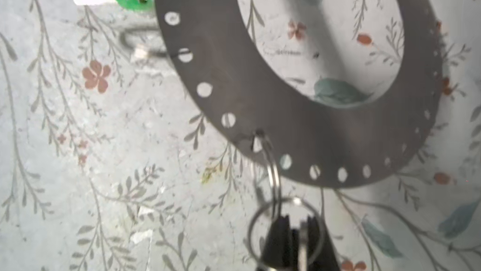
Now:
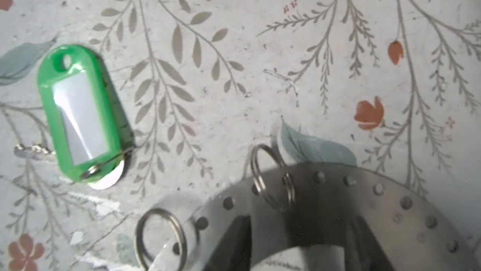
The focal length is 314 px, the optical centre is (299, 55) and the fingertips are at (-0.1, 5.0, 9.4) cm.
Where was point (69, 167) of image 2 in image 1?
[123, 1]
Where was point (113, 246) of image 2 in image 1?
[163, 58]
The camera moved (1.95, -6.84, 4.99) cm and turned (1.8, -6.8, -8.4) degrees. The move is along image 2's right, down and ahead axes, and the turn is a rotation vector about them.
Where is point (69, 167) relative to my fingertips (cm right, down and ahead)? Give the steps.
Match in image 1: (123, 1)
Lens distortion: small
Corrected for the turn = (123, 1) rotated by (-1.8, 6.8, 8.4) degrees = (178, -7)
Disparity in y = -7 − 167 = -174 px
Pixels from centre = -7 − 55 = -62 px
Depth = (focal length × move down − pixels from centre × move ahead) / disparity = (314 × (-6.84) − (-62) × 4.99) / (-174) = (-2147.76 − (-309.38)) / (-174) = -1838.38 / (-174) = 10.6 cm
Right of the camera ≈ -7.8 cm
Down from the camera ≈ 3.6 cm
Offset = (right, down, depth) − fingertips = (-7.8, 3.6, 10.6) − (-0.1, 5.0, 9.4) = (-7.7, -1.4, 1.2) cm
Between the fingers? no
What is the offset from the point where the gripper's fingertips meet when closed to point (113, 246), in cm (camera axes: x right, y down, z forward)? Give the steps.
Match in image 1: (163, 58)
Lens distortion: small
Corrected for the turn = (163, 58) rotated by (-1.8, 6.8, 8.4) degrees = (205, 51)
Disparity in y = 51 − 246 = -195 px
Pixels from centre = 51 − 55 = -4 px
Depth = (focal length × move down − pixels from centre × move ahead) / disparity = (314 × (-6.84) − (-4) × 4.99) / (-195) = (-2147.76 − (-19.96)) / (-195) = -2127.8 / (-195) = 10.9 cm
Right of the camera ≈ -6.4 cm
Down from the camera ≈ 6.2 cm
Offset = (right, down, depth) − fingertips = (-6.4, 6.2, 10.9) − (-0.1, 5.0, 9.4) = (-6.3, 1.2, 1.5) cm
Between the fingers? no
